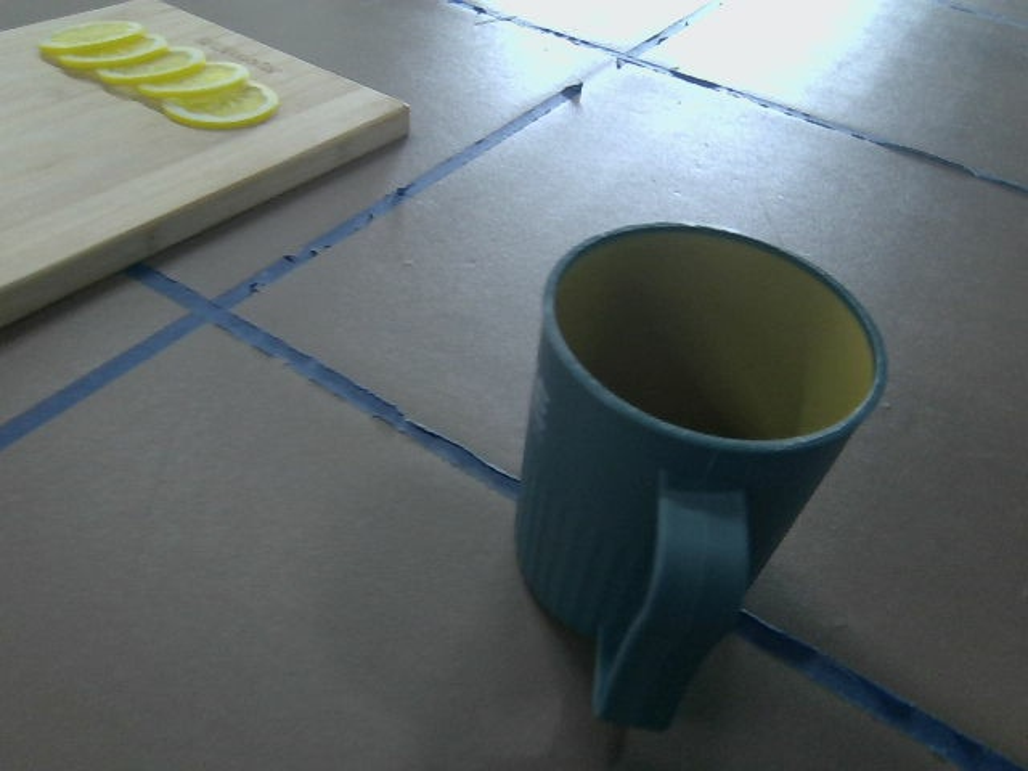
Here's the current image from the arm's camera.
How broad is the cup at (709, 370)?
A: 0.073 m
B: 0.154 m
A
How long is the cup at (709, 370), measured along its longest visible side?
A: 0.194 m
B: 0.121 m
B
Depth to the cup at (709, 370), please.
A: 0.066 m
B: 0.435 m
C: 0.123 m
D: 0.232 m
D
